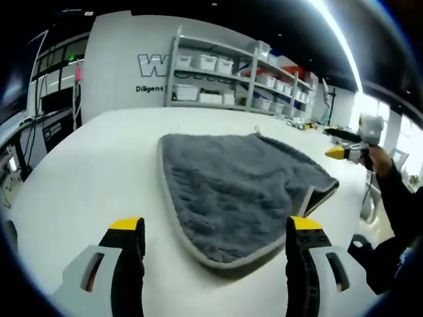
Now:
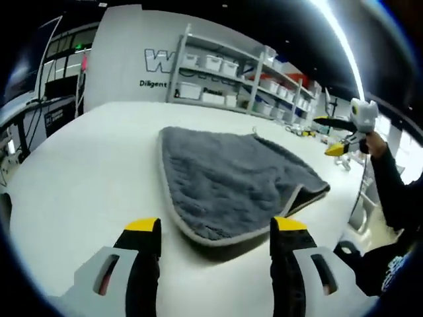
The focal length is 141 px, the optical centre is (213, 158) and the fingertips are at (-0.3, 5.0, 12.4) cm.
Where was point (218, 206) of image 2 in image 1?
[228, 220]
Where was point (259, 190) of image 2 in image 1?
[269, 197]
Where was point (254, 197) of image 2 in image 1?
[265, 206]
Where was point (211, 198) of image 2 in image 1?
[220, 212]
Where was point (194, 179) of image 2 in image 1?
[200, 192]
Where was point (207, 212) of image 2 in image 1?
[217, 229]
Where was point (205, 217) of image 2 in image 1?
[216, 235]
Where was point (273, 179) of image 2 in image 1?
[283, 183]
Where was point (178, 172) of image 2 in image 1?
[181, 185]
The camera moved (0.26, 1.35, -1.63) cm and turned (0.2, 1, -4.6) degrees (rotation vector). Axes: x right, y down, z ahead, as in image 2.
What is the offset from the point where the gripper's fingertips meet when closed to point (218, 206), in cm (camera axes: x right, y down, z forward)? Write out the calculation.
Same point in image 1: (228, 220)
Lens distortion: too large to triangulate
Estimated depth ≈ 15.8 cm
Right of the camera ≈ 0.6 cm
Down from the camera ≈ 5.7 cm
Offset = (right, down, depth) - fingertips = (0.6, 5.7, 15.8) - (-0.3, 5.0, 12.4) = (0.9, 0.7, 3.4) cm
Would closing now pinch that exact spot? no
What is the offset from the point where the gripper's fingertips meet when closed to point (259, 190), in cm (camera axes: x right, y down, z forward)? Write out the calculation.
Same point in image 1: (269, 197)
Lens distortion: too large to triangulate
Estimated depth ≈ 19.4 cm
Right of the camera ≈ 6.7 cm
Down from the camera ≈ 4.7 cm
Offset = (right, down, depth) - fingertips = (6.7, 4.7, 19.4) - (-0.3, 5.0, 12.4) = (7.0, -0.3, 7.0) cm
Would closing now pinch that exact spot? no
